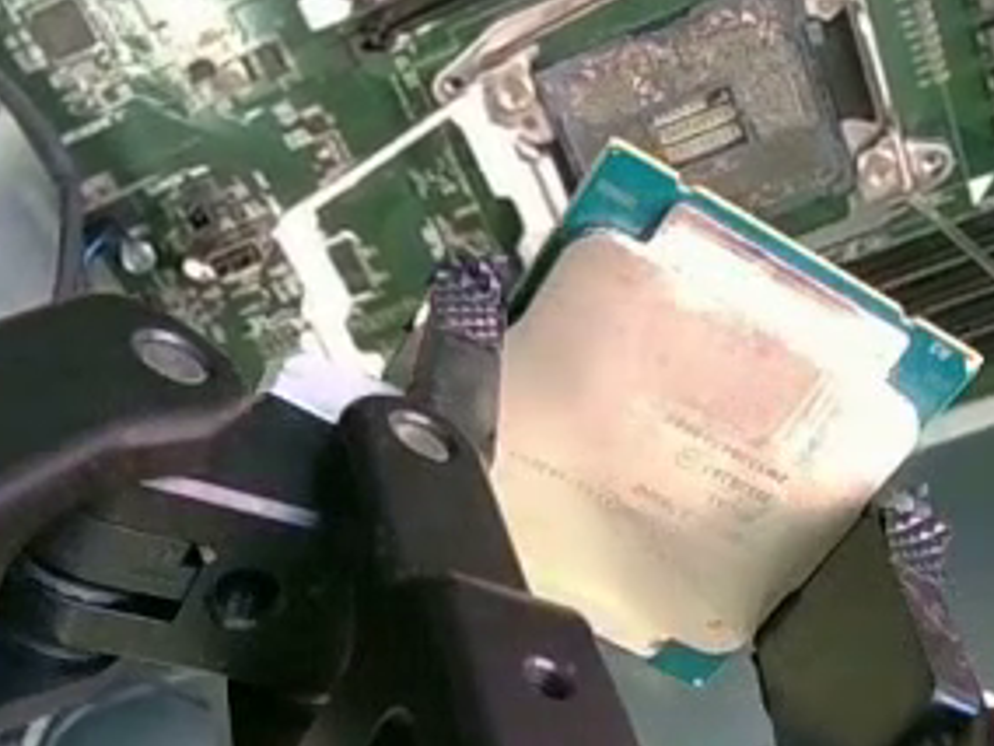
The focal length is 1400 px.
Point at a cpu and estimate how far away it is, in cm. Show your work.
Pixel: (733, 369)
Endpoints: (512, 324), (846, 528)
Size in the image = sqrt((846 - 512)^2 + (528 - 324)^2) = 391 px
Real size: about 4.1 cm
Distance = focal length * real size / size in the image = 1400 * 4.1 / 391 = 14.7 cm
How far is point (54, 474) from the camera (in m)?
0.09
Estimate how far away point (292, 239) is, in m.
0.28
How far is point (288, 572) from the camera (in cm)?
10.5
